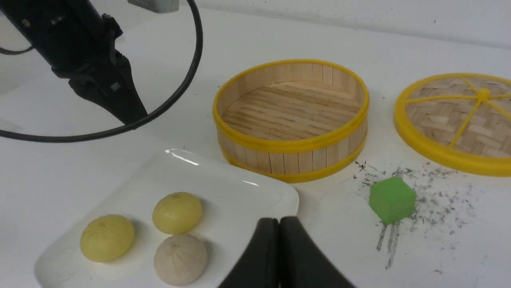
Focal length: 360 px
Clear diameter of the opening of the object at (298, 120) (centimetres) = 20.6
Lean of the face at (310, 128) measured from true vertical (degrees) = 82
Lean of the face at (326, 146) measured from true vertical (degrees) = 3
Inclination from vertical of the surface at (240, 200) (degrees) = 87
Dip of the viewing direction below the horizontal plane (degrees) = 38
